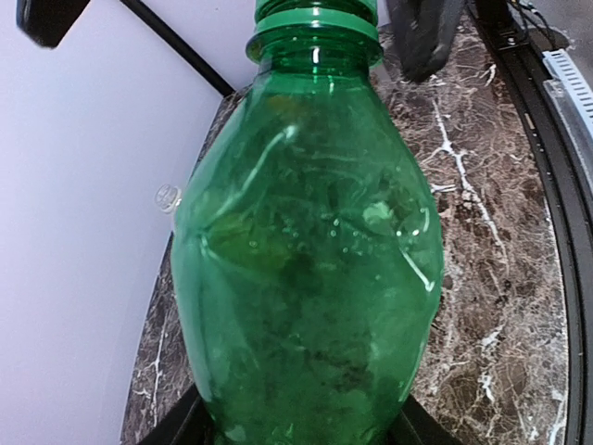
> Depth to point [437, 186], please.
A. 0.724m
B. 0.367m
B
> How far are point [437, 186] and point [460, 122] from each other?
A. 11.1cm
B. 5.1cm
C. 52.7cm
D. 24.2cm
A
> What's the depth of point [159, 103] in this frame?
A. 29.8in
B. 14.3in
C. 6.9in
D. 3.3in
A
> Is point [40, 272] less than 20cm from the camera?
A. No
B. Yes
A
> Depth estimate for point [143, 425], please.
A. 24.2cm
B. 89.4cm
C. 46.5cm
C
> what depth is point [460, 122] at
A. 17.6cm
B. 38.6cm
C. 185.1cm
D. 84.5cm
B
